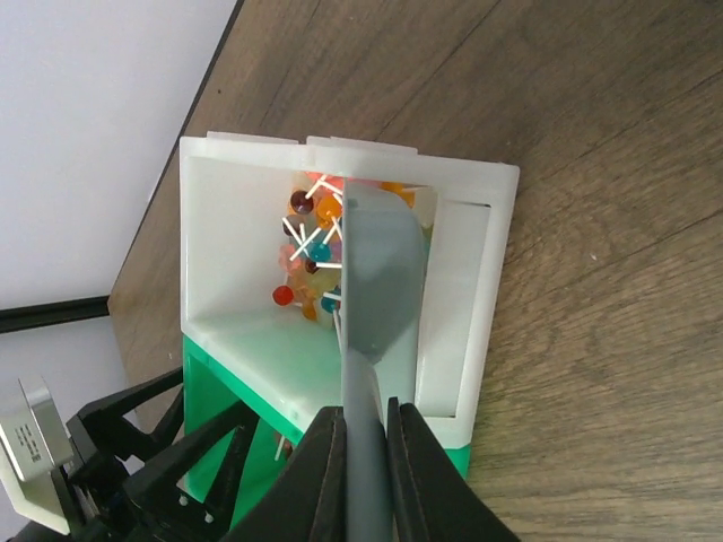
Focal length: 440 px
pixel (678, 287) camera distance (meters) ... 0.15
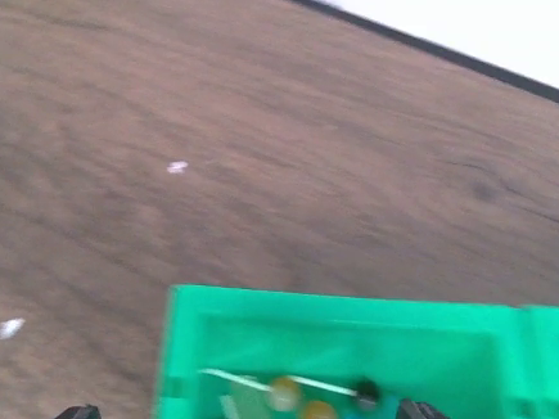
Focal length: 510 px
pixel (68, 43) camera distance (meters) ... 0.34
